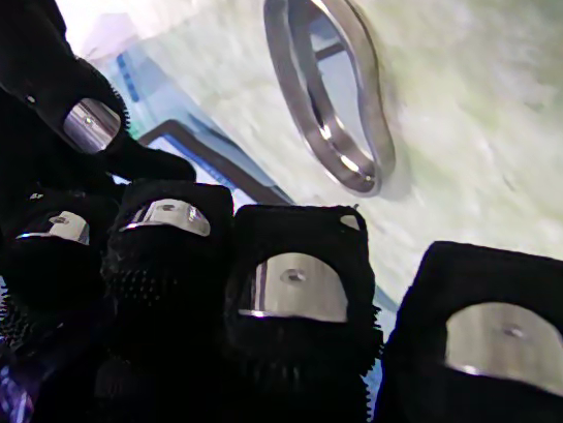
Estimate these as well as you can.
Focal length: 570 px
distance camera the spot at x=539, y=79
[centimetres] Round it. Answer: 31 centimeters
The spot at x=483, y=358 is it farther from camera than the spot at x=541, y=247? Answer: No
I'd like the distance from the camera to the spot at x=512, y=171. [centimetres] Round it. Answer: 36 centimeters
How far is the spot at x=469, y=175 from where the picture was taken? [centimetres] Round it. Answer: 39 centimeters
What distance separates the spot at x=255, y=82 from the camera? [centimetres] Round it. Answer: 60 centimeters
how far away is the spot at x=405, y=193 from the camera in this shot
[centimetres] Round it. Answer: 47 centimeters
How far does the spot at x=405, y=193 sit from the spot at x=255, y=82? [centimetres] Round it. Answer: 21 centimeters
